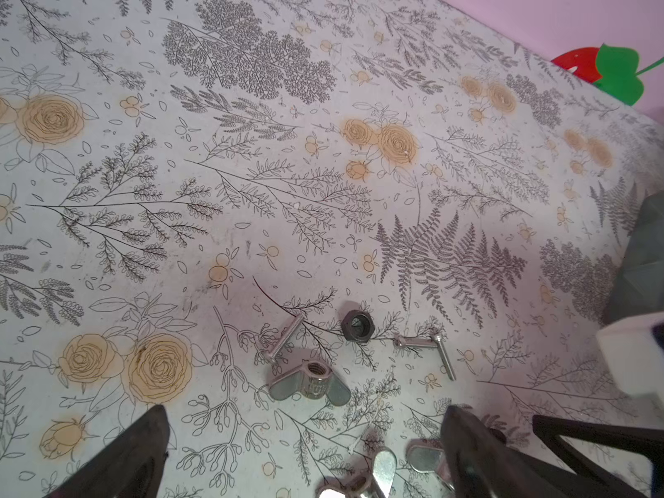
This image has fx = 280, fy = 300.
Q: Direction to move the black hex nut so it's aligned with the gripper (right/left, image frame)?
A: left
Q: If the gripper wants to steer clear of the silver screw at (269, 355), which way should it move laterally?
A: right
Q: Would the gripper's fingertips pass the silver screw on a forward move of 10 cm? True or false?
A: true
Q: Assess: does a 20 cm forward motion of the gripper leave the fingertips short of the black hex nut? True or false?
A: false
